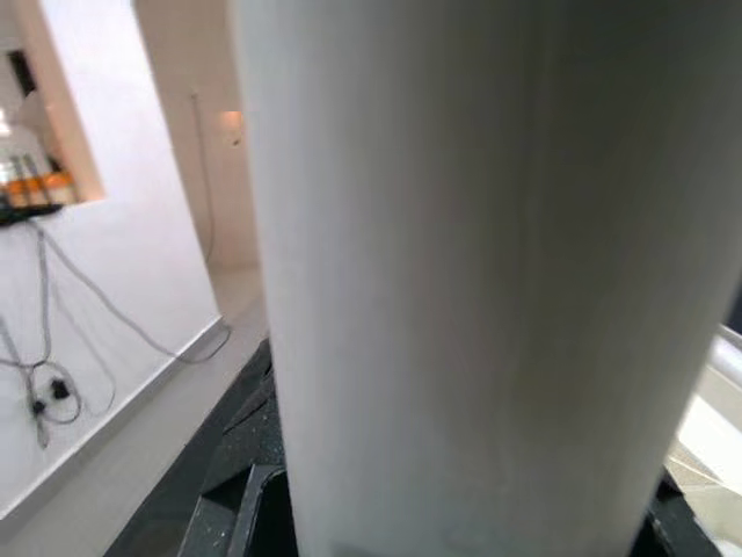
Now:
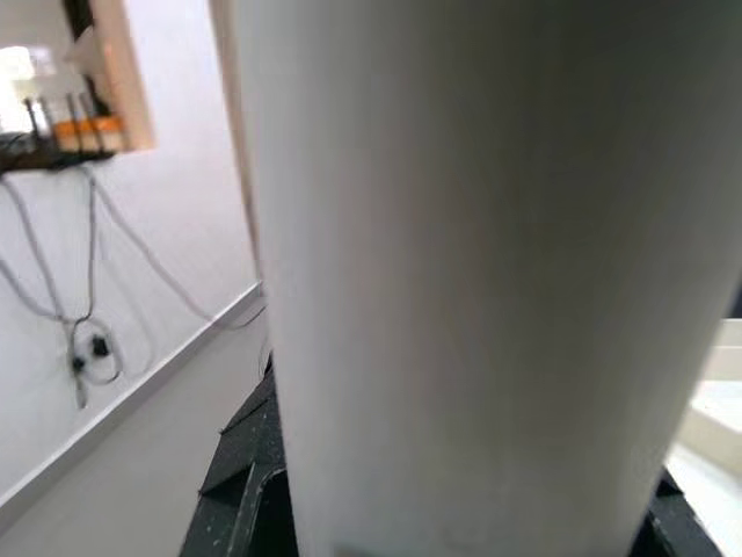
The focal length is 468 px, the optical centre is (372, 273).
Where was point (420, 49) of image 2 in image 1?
out of view
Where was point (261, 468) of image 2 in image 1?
on the gripper
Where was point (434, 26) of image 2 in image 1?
out of view
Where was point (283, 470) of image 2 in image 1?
on the gripper
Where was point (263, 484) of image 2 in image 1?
on the gripper
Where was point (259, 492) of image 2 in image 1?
on the gripper
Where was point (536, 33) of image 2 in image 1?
on the gripper
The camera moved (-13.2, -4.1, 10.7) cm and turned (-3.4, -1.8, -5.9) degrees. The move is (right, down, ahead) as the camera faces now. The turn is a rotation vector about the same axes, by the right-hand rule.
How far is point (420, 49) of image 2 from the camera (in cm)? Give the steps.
In image 1: out of view, so can't triangulate
Estimated depth ≈ 4.1 cm
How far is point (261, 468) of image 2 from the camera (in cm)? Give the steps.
In image 1: it moves with the camera, so can't triangulate
Estimated depth ≈ 6.6 cm
